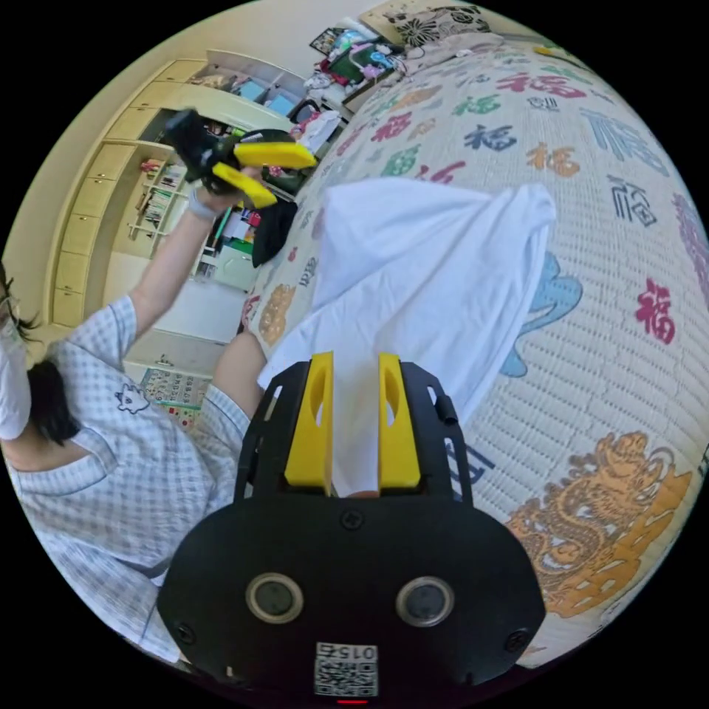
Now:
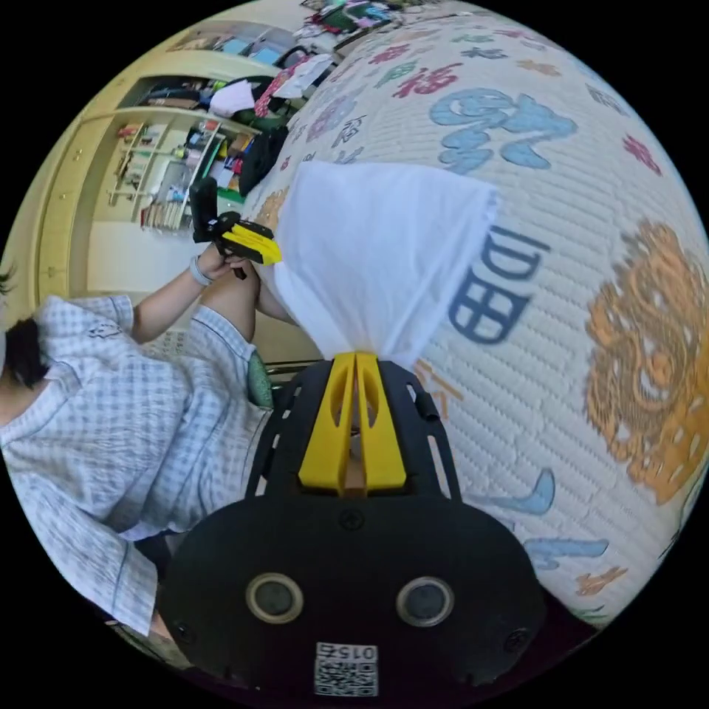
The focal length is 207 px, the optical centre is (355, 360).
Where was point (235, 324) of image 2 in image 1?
[247, 409]
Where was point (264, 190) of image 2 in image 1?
[274, 275]
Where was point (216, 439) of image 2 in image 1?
hidden
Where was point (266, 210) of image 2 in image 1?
[275, 302]
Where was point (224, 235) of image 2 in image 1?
moved
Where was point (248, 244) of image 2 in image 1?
moved
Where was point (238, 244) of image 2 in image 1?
moved
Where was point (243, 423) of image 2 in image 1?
hidden
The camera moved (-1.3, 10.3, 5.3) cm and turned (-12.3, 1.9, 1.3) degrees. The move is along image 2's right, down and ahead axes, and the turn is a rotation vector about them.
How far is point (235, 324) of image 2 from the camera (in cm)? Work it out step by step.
Same point in image 1: (247, 409)
Lens distortion: too large to triangulate
Depth: about 40.3 cm
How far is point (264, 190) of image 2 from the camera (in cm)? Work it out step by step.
Same point in image 1: (274, 275)
Lens distortion: too large to triangulate
Depth: about 41.3 cm
